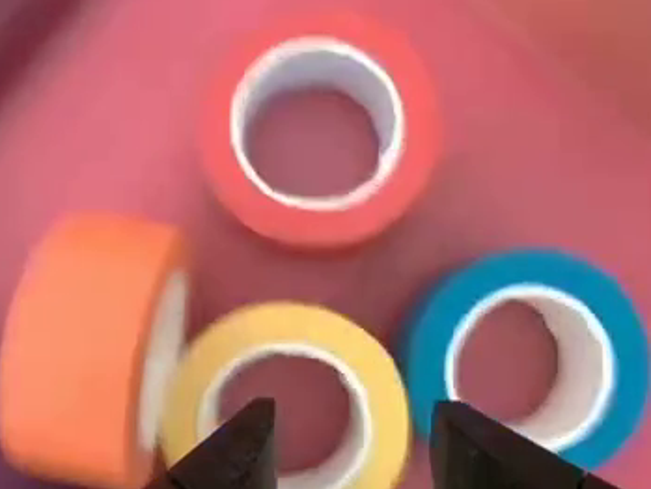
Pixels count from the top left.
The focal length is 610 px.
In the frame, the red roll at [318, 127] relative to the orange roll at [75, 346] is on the right.
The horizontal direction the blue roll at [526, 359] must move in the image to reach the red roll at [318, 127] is left.
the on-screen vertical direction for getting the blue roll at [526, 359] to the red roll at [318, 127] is up
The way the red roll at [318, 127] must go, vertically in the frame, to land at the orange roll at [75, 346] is down.
